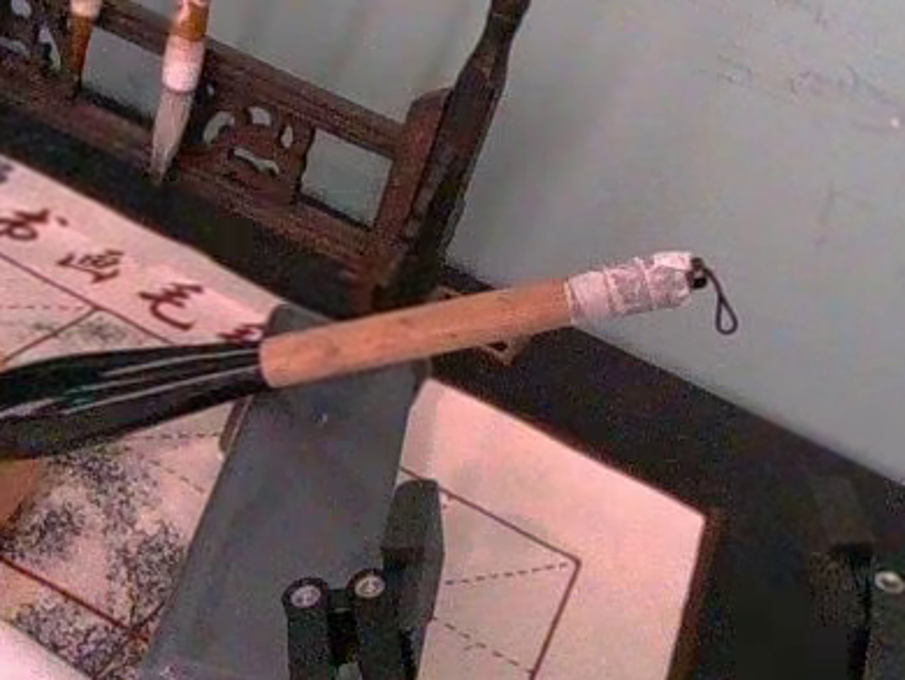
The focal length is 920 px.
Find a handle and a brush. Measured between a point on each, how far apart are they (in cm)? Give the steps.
Handle: at (636, 286), depth ≈ 23.2 cm
Brush: at (186, 26), depth ≈ 30.4 cm
Offset in the image plane ≈ 16.7 cm
Depth offset = 30.4 - 23.2 = 7.2 cm
Total distance = sqrt(offset in the image plane^2 + depth offset^2) = sqrt(16.7^2 + 7.2^2) = 18.2 cm
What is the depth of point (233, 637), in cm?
18.8
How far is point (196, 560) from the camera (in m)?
0.20
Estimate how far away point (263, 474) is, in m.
0.22
